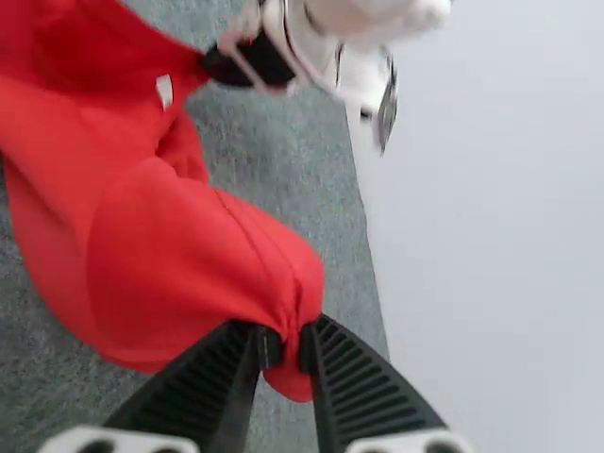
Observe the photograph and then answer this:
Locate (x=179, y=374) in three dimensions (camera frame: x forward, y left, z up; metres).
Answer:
(0.092, 0.028, -0.032)

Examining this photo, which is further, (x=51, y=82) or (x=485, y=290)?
(x=485, y=290)

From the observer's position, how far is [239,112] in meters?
0.40

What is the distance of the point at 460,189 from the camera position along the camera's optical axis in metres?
0.52

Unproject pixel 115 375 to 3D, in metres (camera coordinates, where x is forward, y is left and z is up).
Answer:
(0.306, 0.140, -0.106)

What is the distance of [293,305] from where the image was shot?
121mm

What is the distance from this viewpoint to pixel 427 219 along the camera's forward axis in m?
0.56

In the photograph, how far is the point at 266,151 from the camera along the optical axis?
43.7 cm

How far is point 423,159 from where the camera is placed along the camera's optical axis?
0.54 m

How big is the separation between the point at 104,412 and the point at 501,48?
503 millimetres

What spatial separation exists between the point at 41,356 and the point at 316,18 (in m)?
0.26

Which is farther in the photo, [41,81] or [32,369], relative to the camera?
[32,369]

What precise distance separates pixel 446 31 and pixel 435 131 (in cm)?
11.0

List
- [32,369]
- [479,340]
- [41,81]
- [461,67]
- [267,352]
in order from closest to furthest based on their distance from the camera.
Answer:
[267,352] → [41,81] → [32,369] → [461,67] → [479,340]

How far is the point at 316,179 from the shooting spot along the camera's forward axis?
51.3cm

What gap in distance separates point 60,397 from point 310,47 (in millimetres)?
266

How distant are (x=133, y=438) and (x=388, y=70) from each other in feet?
0.78

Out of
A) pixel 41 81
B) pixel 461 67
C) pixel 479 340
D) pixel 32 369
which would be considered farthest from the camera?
pixel 479 340

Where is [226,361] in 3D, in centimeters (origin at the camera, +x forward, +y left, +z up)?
(9.9, 2.0, -3.1)

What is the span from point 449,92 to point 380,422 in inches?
18.96

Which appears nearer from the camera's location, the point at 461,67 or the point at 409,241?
the point at 461,67

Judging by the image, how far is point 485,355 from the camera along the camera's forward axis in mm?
564

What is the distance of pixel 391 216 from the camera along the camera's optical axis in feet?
1.91
